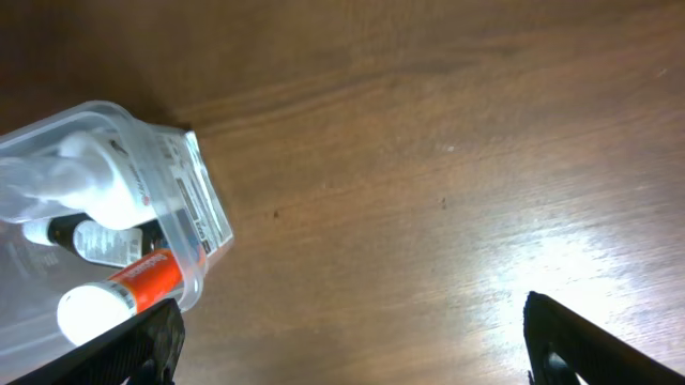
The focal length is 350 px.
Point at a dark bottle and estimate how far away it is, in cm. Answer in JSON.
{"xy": [110, 247], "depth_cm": 27.4}
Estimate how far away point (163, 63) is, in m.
0.286
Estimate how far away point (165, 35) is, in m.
0.282
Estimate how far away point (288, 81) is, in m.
0.282
